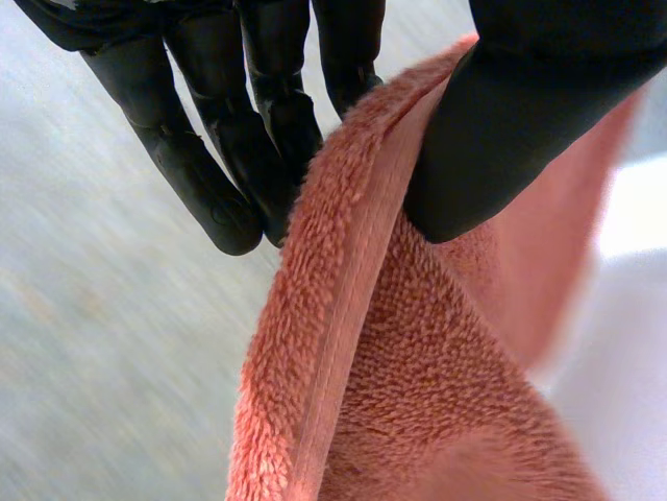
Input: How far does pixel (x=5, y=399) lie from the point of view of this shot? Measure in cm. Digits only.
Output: 54.6
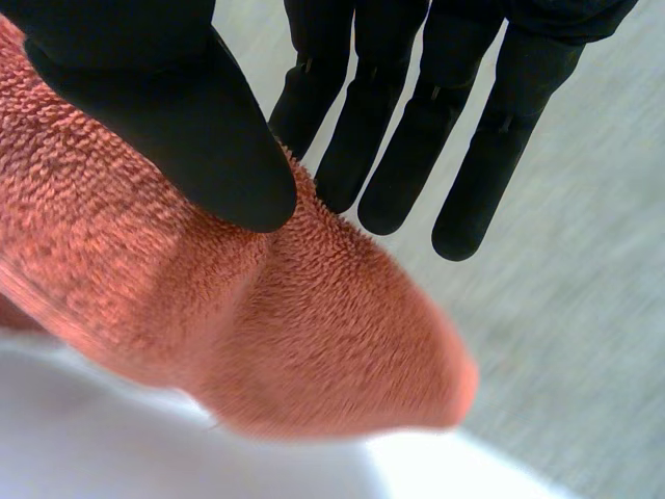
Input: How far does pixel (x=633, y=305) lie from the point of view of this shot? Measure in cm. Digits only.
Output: 50.9
